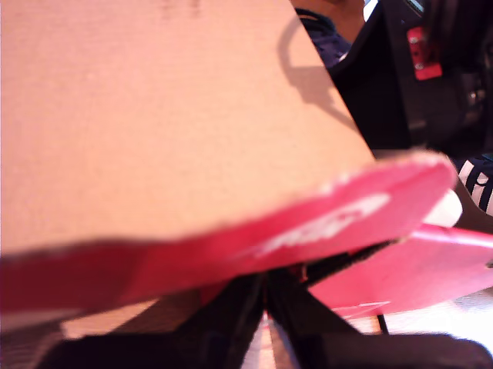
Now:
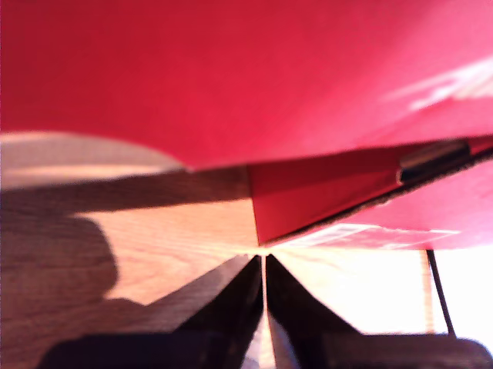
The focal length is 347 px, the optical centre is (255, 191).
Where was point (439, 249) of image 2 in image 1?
[386, 314]
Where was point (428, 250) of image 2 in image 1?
[379, 315]
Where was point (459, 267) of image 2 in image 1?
[410, 328]
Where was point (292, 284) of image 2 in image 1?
on the gripper
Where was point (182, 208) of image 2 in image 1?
[128, 311]
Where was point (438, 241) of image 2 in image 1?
[381, 308]
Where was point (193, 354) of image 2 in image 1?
on the gripper
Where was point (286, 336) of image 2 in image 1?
on the gripper
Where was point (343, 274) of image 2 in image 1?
hidden
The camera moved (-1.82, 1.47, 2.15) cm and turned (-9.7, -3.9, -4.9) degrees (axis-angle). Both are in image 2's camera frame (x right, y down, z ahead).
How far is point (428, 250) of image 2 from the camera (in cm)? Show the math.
In image 1: (379, 315)
Lens distortion: small
Without the rotation = (379, 315) rotated by (9.7, 3.9, 4.9) degrees = (391, 265)
Disparity in x = 391 - 428 = -37 px
Pixels from centre = 391 - 255 = 136 px
Depth = (focal length × move right - pixels from centre × move ahead) / disparity = (347 × (-1.82) - 136 × 2.15) / (-37) = (-631.54 - 292.4) / (-37) = -923.94 / (-37) = 25.0 cm
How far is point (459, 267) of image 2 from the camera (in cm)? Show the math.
In image 1: (410, 328)
Lens distortion: small
Without the rotation = (410, 328) rotated by (9.7, 3.9, 4.9) degrees = (420, 280)
Disparity in x = 420 - 459 = -39 px
Pixels from centre = 420 - 255 = 165 px
Depth = (focal length × move right - pixels from centre × move ahead) / disparity = (347 × (-1.82) - 165 × 2.15) / (-39) = (-631.54 - 354.75) / (-39) = -986.29 / (-39) = 25.3 cm
